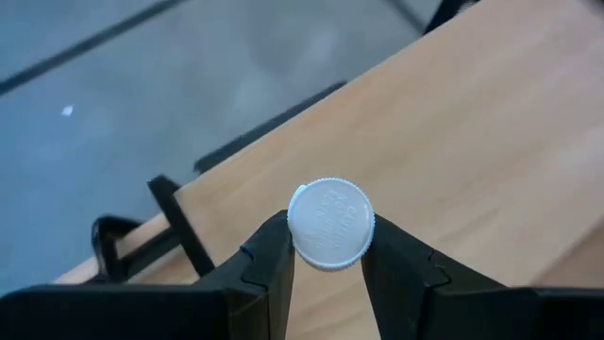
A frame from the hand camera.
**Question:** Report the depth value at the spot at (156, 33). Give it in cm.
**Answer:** 134.9

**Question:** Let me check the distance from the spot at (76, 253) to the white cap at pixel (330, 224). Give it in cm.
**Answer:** 129.0

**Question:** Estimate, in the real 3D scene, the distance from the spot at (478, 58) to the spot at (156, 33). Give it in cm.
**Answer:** 145.6

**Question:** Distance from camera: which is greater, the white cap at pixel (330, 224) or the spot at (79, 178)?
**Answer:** spot at (79, 178)

